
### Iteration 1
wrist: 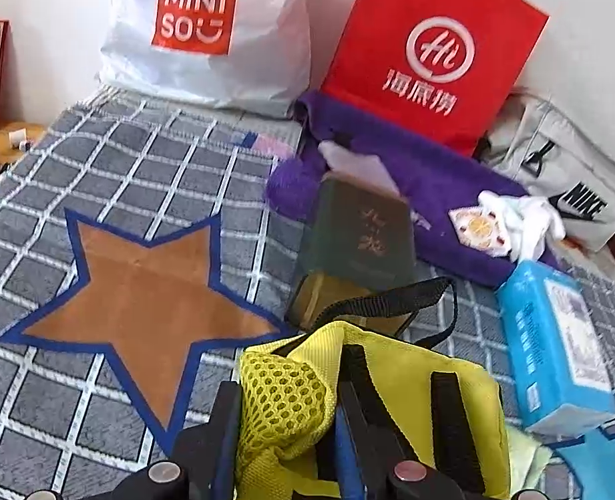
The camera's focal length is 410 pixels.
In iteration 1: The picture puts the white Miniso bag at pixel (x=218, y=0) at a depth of three hundred forty-two millimetres.

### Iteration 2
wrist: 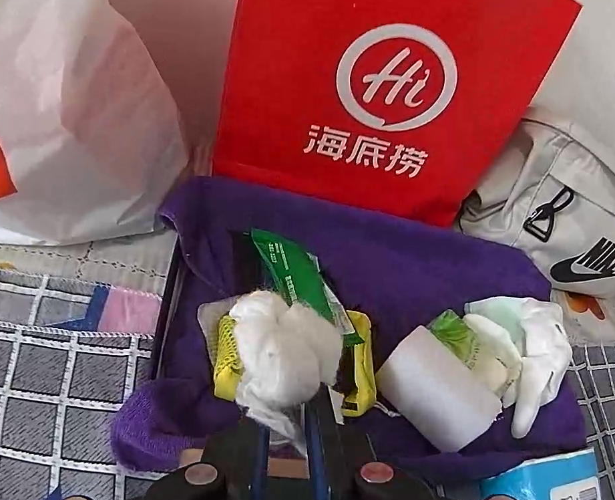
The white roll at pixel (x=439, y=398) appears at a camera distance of two hundred thirty-nine millimetres.
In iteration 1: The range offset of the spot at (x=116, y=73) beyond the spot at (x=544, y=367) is one hundred thirty-seven millimetres.
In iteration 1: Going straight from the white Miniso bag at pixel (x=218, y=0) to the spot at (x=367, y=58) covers two hundred three millimetres.
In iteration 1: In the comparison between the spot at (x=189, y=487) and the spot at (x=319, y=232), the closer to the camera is the spot at (x=189, y=487).
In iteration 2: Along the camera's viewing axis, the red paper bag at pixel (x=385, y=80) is two hundred sixty-two millimetres out.
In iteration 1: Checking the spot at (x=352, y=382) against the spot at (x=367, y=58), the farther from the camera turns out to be the spot at (x=367, y=58).
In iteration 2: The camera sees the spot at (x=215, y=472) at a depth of seventy-one millimetres.
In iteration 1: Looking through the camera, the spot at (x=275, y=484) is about ninety-five millimetres away.
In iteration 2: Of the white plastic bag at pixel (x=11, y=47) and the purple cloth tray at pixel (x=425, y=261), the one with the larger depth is the purple cloth tray.
